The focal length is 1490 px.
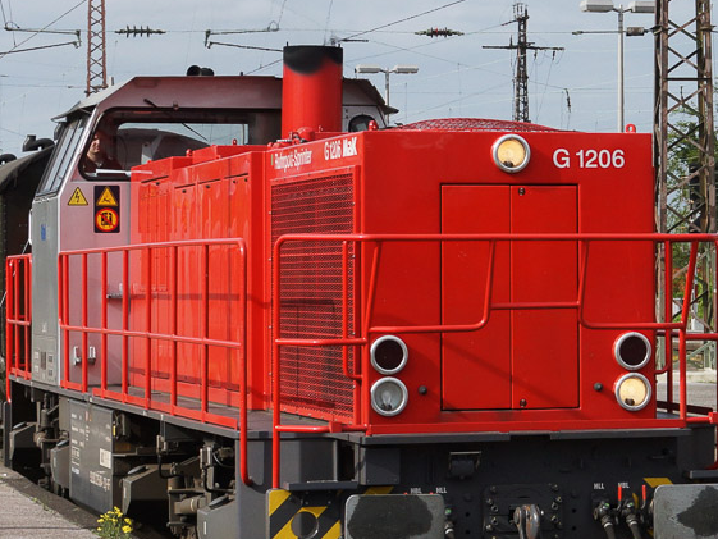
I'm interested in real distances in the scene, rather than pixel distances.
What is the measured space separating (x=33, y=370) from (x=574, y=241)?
632 cm

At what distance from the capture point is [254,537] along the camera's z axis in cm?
741

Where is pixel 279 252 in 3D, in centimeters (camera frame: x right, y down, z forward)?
(-40, -8, 758)

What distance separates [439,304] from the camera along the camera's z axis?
24.1 feet

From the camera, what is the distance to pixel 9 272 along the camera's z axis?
13.6 m

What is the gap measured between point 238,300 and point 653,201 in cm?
236

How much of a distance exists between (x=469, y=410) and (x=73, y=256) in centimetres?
477

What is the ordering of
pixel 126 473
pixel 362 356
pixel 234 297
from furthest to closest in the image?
pixel 126 473
pixel 234 297
pixel 362 356

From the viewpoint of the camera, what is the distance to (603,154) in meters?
7.56

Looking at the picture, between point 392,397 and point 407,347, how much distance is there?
28cm

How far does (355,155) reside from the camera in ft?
24.1

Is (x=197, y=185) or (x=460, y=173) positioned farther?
(x=197, y=185)

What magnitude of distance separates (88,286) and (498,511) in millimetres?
4881

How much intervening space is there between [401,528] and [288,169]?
229cm

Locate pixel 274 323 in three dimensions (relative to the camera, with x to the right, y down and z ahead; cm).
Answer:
(-41, 26, 720)

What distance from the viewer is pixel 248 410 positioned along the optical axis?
7961mm

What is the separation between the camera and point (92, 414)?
419 inches

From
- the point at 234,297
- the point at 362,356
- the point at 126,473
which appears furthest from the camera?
the point at 126,473

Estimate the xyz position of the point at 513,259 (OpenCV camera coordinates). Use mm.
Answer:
(777, -51, 7438)

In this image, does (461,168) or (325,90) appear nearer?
(461,168)

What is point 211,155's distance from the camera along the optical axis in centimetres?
934

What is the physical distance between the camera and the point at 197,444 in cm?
914

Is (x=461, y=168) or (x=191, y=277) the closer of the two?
(x=461, y=168)
